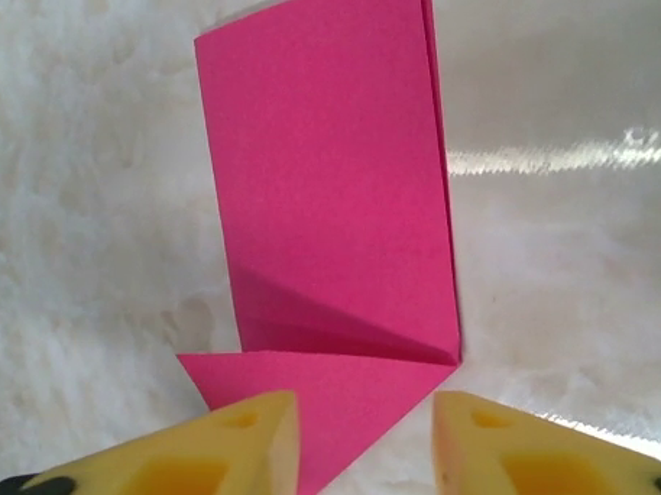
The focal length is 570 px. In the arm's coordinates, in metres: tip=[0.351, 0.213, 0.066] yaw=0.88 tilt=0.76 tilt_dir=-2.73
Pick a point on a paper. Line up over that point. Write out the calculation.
Paper: pixel (320, 81)
Going straight down, the gripper lands at: (517, 326)
Offset right in the picture ≈ -0.062 m
Offset up in the picture ≈ 0.061 m
Picture right, in the arm's axes = (cos(yaw), sin(yaw)) = (cos(0.88), sin(0.88)) = (0.637, 0.771)
Picture up, in the arm's axes = (-sin(yaw), cos(yaw)) = (-0.771, 0.637)
Move = offset right × picture right + offset up × picture up = -0.062 × (0.637, 0.771) + 0.061 × (-0.771, 0.637) = (-0.087, -0.009) m
Target = tip + move = (0.351, 0.213) + (-0.087, -0.009) = (0.264, 0.204) m
Length of the move = √((-0.087)² + (-0.009)²) = 0.087 m
Already lined up (within 0.02 m)? 0.087 ≥ 0.02, so no
